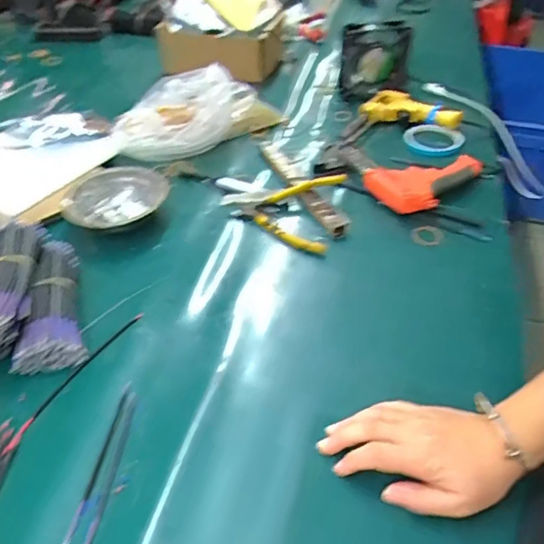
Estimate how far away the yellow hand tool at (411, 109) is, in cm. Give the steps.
Edges: (359, 106), (462, 112)
Actual size parallel to the image plane ≈ 17.9 cm
Size in pixels = √((462 - 359)² + (112 - 106)²) = 103 px
Focal length ≈ 490 px
Depth = focal length · actual size / size in pixels = 490 · 17.9 / 103 = 85.2 cm
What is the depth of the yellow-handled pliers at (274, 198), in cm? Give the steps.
Edges: (221, 204), (346, 176)
Actual size parallel to the image plane ≈ 17.1 cm
Size in pixels = √((346 - 221)² + (204 - 176)²) = 128 px
Depth = focal length · actual size / size in pixels = 490 · 17.1 / 128 = 65.5 cm
